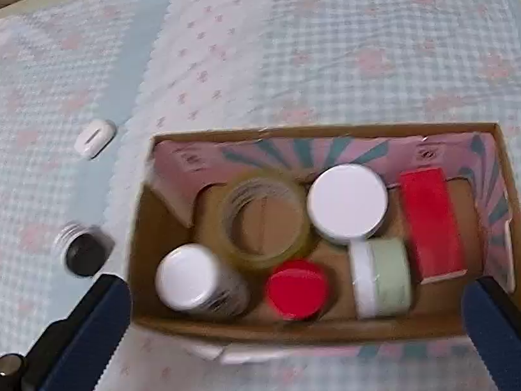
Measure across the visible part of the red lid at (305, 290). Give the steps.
Actual span ≈ 5.6 cm
Opposite edges: (265, 290), (332, 290)
Span in the image = 332 − 265 = 67 px
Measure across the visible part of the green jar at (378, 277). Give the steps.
Actual span ≈ 4.6 cm
Opposite edges: (351, 281), (411, 274)
Span in the image = √((411 − 351)² + (281 − 274)²) = 60 px
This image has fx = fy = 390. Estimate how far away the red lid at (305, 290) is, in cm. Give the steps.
Distance from the camera = focal length × actual span ÷ span in the image = 390 × 5.6 ÷ 67 = 32.6 cm
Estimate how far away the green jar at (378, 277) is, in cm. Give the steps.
Distance from the camera = focal length × actual span ÷ span in the image = 390 × 4.6 ÷ 60 = 29.9 cm
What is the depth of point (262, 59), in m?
0.493
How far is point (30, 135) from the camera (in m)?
0.510
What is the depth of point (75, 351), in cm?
7.7
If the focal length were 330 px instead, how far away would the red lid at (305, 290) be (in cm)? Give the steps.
Distance from the camera = focal length × actual span ÷ span in the image = 330 × 5.6 ÷ 67 = 27.6 cm
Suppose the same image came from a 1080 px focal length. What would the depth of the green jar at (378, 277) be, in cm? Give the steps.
Distance from the camera = focal length × actual span ÷ span in the image = 1080 × 4.6 ÷ 60 = 82.8 cm
